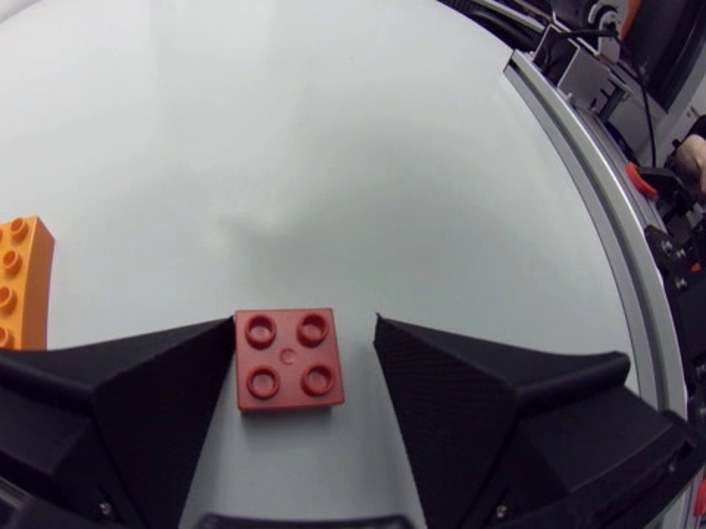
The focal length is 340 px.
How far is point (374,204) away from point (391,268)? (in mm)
Looks like 35 millimetres.
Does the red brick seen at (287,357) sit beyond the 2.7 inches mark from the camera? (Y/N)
Y.
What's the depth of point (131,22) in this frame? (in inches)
About 8.8 inches.
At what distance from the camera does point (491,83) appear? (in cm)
Its depth is about 30.5 centimetres.
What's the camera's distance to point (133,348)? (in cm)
It's 6.6 centimetres away.
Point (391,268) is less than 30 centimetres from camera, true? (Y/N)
Y.
